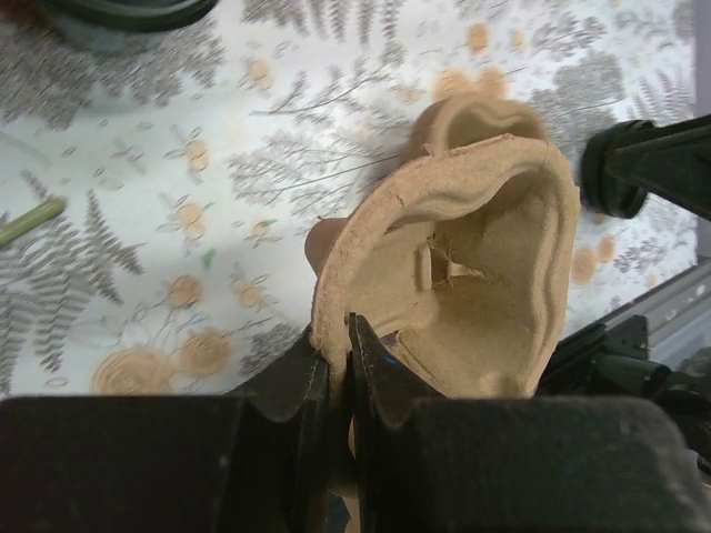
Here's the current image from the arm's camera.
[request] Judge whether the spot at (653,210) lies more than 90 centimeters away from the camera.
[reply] No.
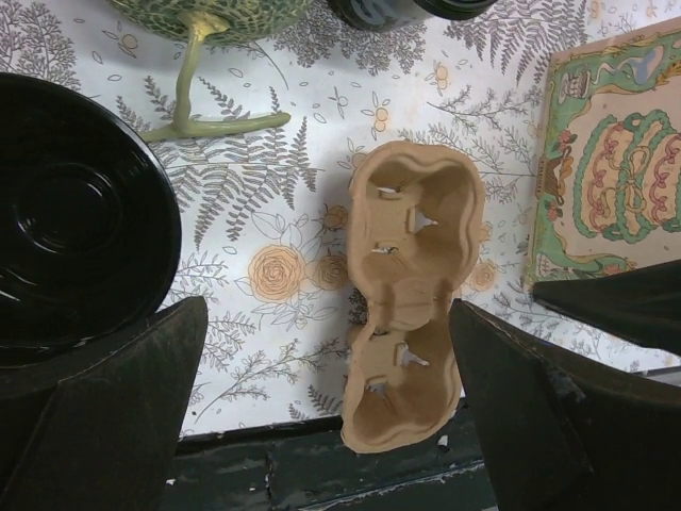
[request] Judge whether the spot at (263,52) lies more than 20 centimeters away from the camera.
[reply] Yes.
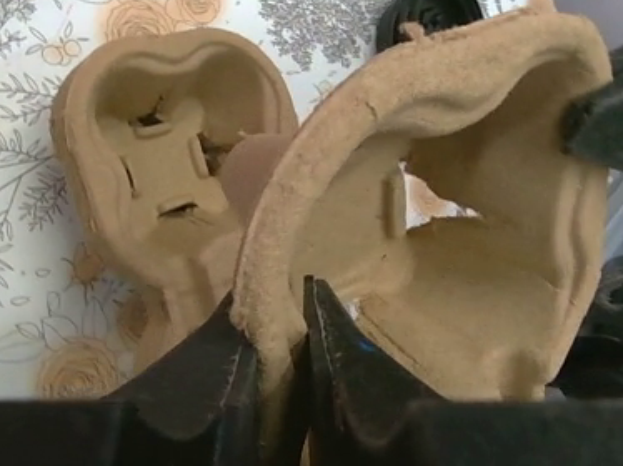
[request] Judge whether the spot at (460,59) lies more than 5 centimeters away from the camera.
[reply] Yes.
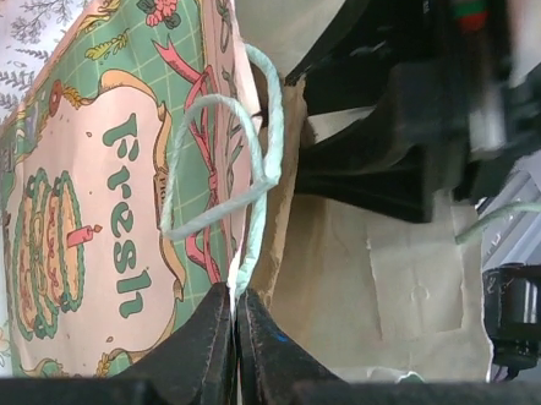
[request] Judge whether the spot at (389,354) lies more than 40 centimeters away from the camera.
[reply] No.
